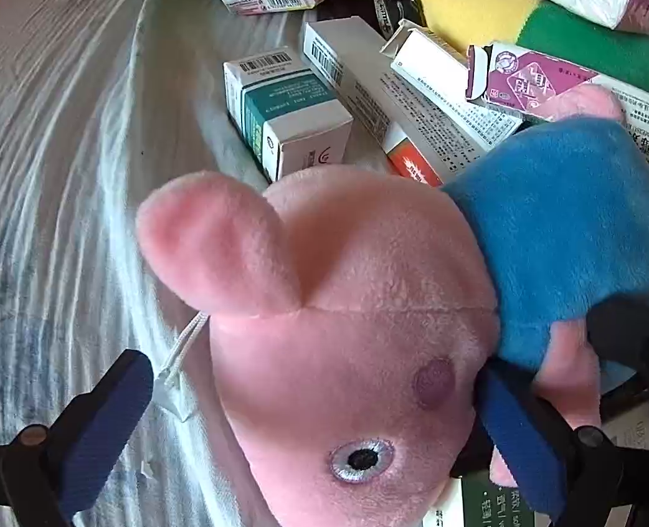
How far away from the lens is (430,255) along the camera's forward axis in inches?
3.39

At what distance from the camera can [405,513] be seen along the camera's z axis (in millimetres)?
89

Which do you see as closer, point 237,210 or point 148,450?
point 237,210

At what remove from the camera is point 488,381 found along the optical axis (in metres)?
0.090

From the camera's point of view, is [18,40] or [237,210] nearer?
[237,210]

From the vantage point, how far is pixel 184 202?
0.068 meters

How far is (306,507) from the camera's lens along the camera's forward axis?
8.7 centimetres

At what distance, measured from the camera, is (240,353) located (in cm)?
8.3

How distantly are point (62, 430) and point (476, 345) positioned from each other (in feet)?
0.328

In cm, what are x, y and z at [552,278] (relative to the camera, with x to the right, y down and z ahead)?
(5.8, 0.5, 8.5)

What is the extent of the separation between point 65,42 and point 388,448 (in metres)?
0.311

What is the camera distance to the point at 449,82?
15.8 centimetres

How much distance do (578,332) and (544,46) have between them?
5.41 inches

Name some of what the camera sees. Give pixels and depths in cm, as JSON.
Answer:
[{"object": "pink pig plush", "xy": [352, 322], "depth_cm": 8.0}]

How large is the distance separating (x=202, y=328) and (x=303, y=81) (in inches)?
4.30

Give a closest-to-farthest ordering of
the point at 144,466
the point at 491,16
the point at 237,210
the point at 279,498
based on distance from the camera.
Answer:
the point at 237,210 → the point at 279,498 → the point at 144,466 → the point at 491,16

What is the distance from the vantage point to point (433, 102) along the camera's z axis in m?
0.178

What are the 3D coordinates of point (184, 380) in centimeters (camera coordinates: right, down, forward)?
(-4.8, 4.1, 12.2)
